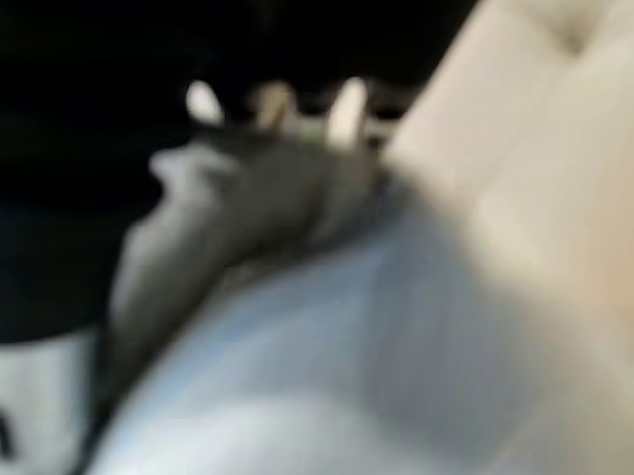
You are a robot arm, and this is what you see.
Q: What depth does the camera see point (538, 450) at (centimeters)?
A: Approximately 9.1 centimeters.
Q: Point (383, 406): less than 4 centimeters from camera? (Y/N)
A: N.
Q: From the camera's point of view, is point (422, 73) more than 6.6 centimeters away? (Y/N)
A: Y.
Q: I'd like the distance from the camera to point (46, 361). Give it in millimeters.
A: Looks like 69 millimeters.
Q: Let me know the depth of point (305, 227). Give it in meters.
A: The camera is 0.100 meters from point (305, 227).
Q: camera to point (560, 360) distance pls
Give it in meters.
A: Approximately 0.110 meters.
